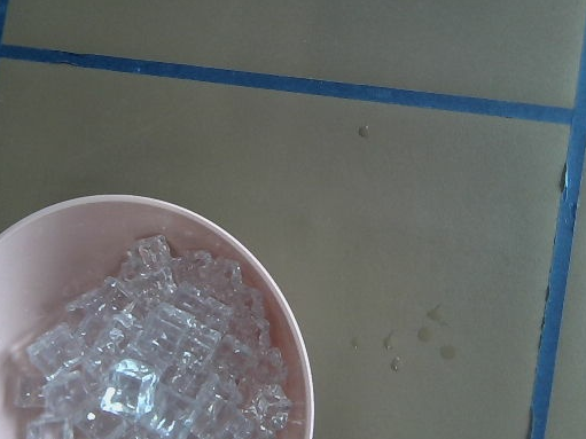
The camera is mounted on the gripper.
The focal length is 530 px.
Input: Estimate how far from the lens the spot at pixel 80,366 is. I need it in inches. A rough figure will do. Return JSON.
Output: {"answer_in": 12}
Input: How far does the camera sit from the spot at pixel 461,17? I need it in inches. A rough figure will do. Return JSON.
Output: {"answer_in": 14}
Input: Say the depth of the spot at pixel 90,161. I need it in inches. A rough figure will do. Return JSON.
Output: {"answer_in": 14}
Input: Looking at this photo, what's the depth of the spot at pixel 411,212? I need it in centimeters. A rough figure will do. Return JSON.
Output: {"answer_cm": 34}
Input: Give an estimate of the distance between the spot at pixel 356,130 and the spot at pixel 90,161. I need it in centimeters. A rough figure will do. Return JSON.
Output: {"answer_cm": 18}
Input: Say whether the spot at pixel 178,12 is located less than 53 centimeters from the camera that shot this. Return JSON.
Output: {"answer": true}
